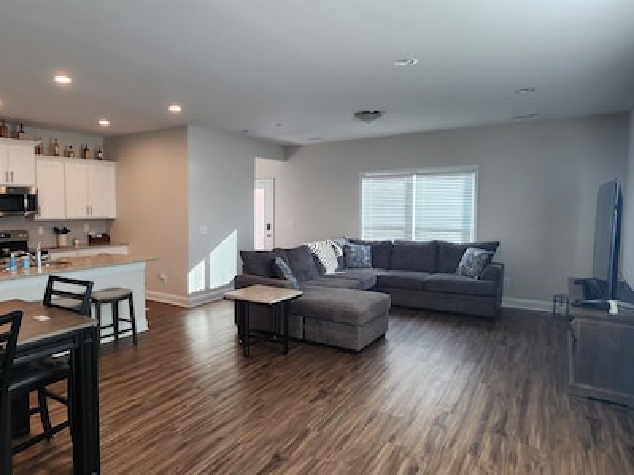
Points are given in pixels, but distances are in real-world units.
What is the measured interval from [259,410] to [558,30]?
321 centimetres

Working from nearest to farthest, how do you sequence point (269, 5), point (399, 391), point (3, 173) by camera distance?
point (269, 5) < point (399, 391) < point (3, 173)

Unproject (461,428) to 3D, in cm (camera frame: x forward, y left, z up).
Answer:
(299, -90, -123)

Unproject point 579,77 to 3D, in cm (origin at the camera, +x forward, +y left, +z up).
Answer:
(423, -225, 141)

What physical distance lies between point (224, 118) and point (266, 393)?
3.55 meters

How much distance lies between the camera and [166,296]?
6.14 m

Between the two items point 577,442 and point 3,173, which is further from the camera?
point 3,173

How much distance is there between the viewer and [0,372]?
5.35 ft

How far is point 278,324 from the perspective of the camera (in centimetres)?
454

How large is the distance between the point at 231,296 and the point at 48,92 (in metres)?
2.69

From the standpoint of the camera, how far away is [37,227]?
18.9ft

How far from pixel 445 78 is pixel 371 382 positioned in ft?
8.86

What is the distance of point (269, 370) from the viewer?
3.78 m

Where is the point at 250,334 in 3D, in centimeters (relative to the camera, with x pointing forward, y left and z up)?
(442, 71, -100)

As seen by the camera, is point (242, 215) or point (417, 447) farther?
point (242, 215)

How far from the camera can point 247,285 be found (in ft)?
16.2

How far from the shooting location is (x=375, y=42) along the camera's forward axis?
311 cm

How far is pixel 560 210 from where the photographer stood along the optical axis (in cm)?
630

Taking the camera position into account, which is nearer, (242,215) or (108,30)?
(108,30)

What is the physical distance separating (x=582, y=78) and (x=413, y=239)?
3.42m

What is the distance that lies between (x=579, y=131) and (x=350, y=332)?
4.21 meters

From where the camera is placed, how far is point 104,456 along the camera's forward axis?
2.34m

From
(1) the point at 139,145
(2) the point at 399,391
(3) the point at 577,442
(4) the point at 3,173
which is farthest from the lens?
(1) the point at 139,145
